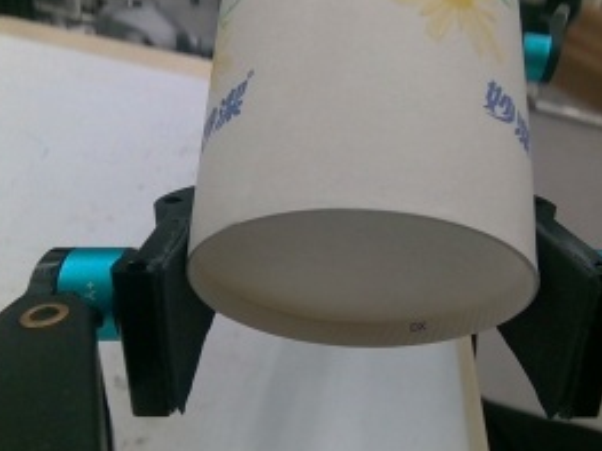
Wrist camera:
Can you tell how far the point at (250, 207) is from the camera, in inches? approximately 2.5 in
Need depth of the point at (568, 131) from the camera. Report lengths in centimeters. approximately 263.5 cm
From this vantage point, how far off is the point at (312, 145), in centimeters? approximately 6.4 cm
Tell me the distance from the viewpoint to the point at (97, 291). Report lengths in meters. approximately 0.080 m
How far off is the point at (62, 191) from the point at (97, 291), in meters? approximately 0.293 m
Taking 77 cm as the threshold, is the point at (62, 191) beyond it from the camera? no
